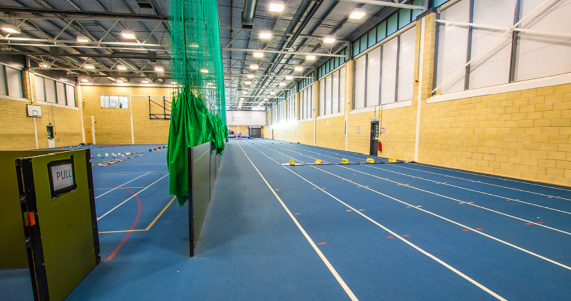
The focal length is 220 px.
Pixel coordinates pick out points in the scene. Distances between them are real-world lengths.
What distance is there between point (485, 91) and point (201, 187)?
30.7 feet

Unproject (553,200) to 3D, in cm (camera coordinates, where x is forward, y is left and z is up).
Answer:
(472, -561, -105)

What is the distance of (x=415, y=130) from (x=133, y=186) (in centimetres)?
1105

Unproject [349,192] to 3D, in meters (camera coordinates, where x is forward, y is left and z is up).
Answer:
(5.48, -1.57, -1.03)

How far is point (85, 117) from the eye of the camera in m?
23.3

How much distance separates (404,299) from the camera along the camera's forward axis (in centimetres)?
202

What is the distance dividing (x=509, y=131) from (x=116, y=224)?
10.4 metres

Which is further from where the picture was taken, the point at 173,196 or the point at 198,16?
the point at 173,196

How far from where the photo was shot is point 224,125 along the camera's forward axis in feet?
49.1

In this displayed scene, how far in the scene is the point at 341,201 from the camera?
188 inches

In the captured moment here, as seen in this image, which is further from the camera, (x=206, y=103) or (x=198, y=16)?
(x=206, y=103)

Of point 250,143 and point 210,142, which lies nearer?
point 210,142

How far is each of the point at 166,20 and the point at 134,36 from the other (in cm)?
209

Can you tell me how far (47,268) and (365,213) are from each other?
4.06 metres

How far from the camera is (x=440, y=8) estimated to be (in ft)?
29.9

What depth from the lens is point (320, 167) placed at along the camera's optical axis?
940 cm

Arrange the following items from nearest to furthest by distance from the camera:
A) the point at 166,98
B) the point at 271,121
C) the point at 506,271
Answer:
the point at 506,271 < the point at 166,98 < the point at 271,121

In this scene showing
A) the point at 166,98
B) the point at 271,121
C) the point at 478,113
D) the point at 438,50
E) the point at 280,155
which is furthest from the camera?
the point at 271,121

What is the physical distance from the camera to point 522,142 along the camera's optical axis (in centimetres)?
673

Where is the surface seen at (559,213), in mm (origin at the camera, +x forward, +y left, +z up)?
(4008, -4890, -1130)

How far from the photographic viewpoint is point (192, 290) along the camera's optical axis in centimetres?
214

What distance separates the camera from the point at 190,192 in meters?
2.55

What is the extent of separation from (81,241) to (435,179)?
8.10m
